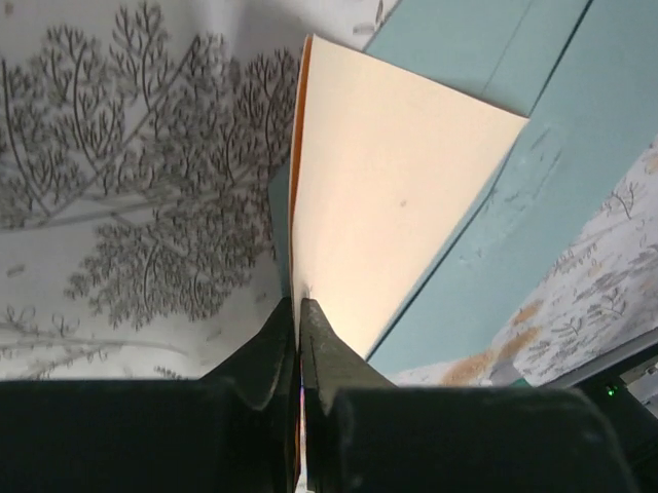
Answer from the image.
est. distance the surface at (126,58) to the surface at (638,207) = 25.3 centimetres
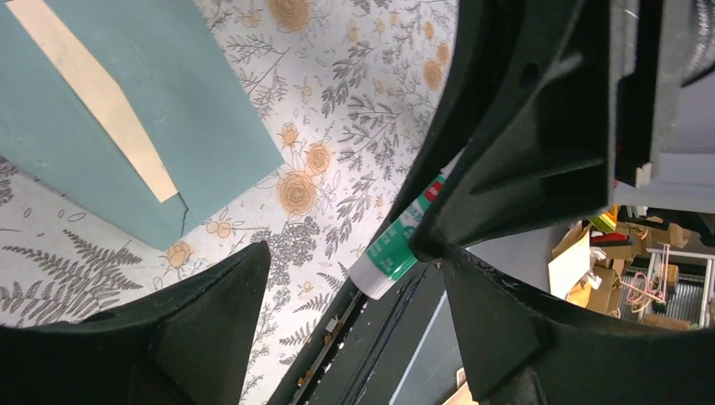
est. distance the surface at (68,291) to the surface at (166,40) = 18.4 centimetres
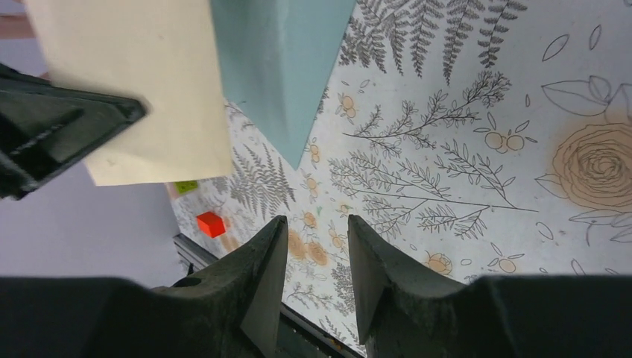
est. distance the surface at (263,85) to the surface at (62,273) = 67.9 centimetres
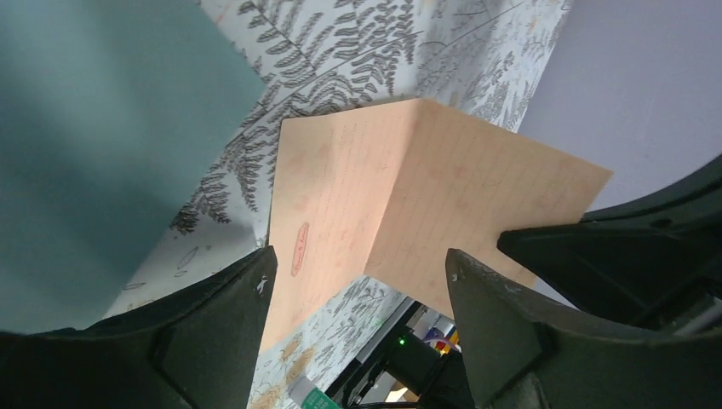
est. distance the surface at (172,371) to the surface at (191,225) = 6.0 centimetres
